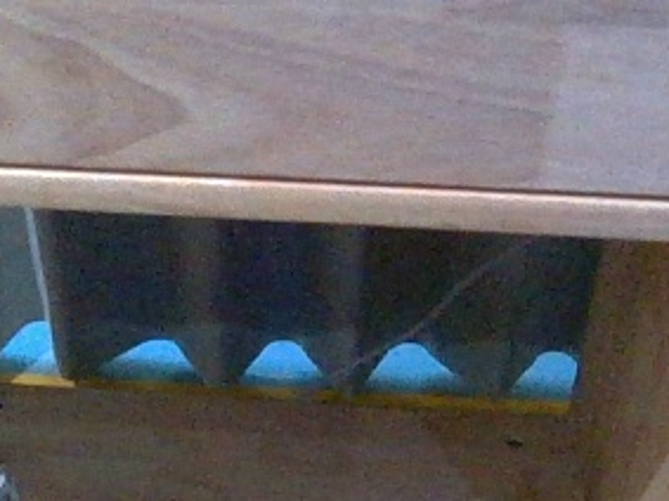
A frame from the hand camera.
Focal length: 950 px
From the lens, the surface at (209,12) is about 37.5 cm away.
The surface at (67,388) sits 87.0 cm from the camera.
The distance between the lens and the surface at (218,126) is 40.1 cm.
Along the camera's viewing axis, the surface at (13,178) is 41.8 cm out.
In camera coordinates, the surface at (547,450) has a depth of 81.5 cm.
